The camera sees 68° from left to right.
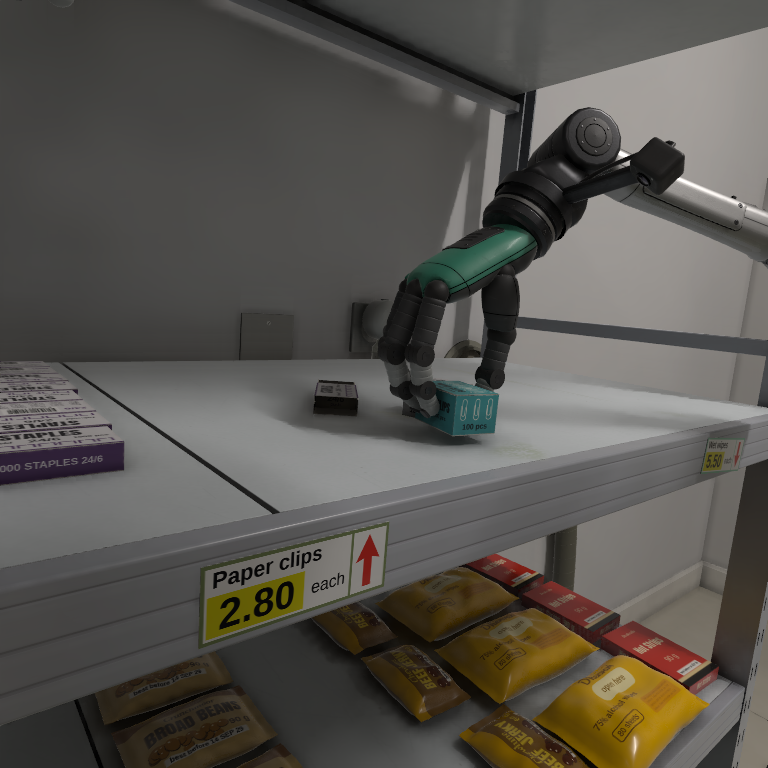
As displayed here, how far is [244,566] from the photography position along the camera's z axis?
0.237 meters

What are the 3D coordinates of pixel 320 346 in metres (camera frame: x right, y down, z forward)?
(-0.104, -0.061, 0.928)

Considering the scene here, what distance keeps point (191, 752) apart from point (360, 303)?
653mm

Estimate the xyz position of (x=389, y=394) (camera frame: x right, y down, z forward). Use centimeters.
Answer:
(0.6, 1.1, 60.1)

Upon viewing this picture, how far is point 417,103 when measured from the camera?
38.18 inches

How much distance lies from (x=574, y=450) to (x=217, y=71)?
0.674 m

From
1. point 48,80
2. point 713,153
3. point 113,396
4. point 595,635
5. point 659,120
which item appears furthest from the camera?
point 713,153

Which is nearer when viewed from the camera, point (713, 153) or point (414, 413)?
point (414, 413)

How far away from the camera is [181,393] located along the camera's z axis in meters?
0.519

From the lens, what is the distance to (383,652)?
75.0 centimetres

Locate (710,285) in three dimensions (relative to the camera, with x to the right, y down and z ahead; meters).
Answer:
(1.049, -0.317, 1.829)

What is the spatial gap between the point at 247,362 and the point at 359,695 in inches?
17.29

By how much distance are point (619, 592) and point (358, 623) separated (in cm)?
130.9

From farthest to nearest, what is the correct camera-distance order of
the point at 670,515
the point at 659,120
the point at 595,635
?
1. the point at 670,515
2. the point at 659,120
3. the point at 595,635

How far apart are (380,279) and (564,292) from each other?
0.553 metres

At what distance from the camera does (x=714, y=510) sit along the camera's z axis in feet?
7.041

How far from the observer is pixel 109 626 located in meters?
0.207

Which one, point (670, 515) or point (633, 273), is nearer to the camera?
point (633, 273)

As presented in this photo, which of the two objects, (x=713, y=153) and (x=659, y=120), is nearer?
(x=659, y=120)

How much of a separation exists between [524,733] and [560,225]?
518 mm

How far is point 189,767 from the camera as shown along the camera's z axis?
1.780 feet

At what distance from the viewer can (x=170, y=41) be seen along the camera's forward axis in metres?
0.712

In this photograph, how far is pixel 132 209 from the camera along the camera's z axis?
716 mm
